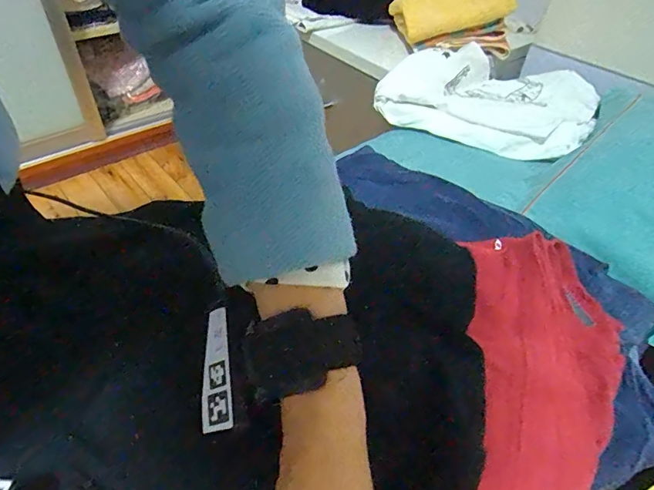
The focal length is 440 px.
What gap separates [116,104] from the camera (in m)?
1.429

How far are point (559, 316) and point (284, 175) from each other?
0.755 ft

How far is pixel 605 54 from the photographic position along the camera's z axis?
73.3 cm

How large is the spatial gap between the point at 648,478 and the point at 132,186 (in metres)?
1.358

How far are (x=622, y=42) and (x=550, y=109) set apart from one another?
13.4 centimetres

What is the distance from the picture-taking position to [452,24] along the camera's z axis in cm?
82.8

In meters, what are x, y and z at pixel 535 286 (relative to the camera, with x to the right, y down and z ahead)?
(0.155, 0.031, 0.334)

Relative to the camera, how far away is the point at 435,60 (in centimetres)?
79.0

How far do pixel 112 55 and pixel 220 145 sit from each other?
4.809 feet

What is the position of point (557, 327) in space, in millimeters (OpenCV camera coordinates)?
(161, 57, 313)

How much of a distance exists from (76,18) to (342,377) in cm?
139.4

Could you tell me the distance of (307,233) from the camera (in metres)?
0.223

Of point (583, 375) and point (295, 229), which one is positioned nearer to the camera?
point (295, 229)

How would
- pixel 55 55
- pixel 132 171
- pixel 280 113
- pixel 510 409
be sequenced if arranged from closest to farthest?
1. pixel 280 113
2. pixel 510 409
3. pixel 55 55
4. pixel 132 171

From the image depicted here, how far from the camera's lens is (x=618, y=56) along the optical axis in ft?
2.419

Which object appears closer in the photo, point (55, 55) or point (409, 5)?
point (409, 5)

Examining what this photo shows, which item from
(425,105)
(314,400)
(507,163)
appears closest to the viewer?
(314,400)

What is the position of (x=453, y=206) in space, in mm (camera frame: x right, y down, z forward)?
(121, -37, 427)

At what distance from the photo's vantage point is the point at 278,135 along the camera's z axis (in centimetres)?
21.5

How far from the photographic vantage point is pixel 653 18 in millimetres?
548

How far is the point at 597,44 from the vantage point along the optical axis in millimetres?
711

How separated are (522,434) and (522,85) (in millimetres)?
667

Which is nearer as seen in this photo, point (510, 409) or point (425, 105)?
point (510, 409)
